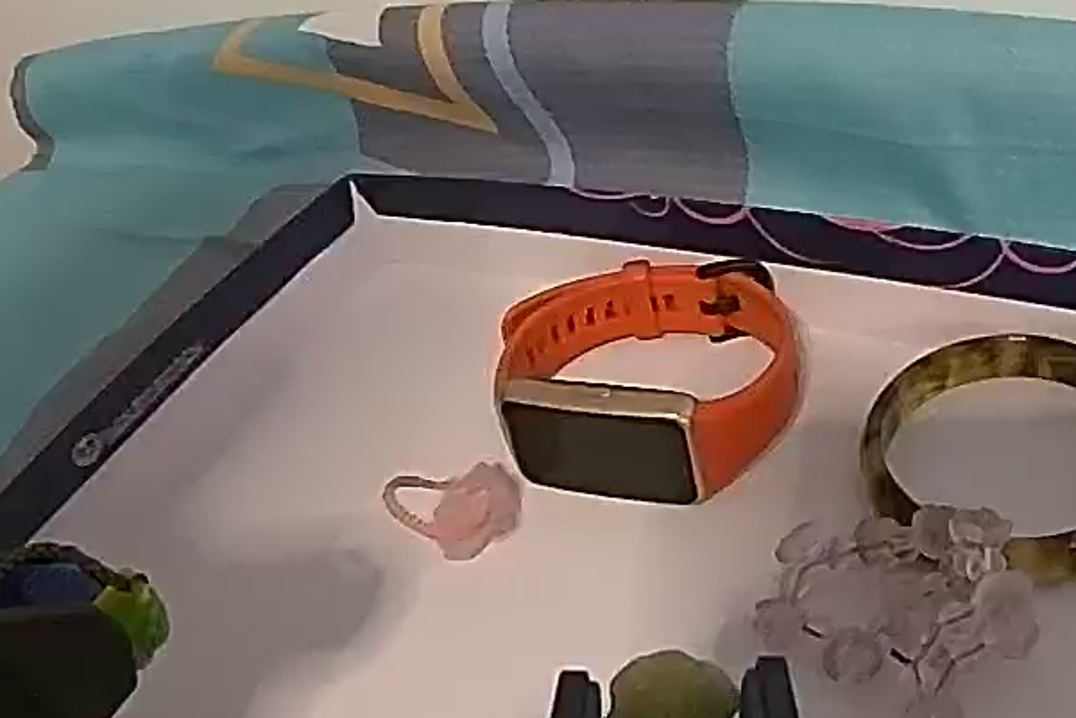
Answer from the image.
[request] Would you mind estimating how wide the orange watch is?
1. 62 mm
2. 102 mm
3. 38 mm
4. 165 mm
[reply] 1. 62 mm
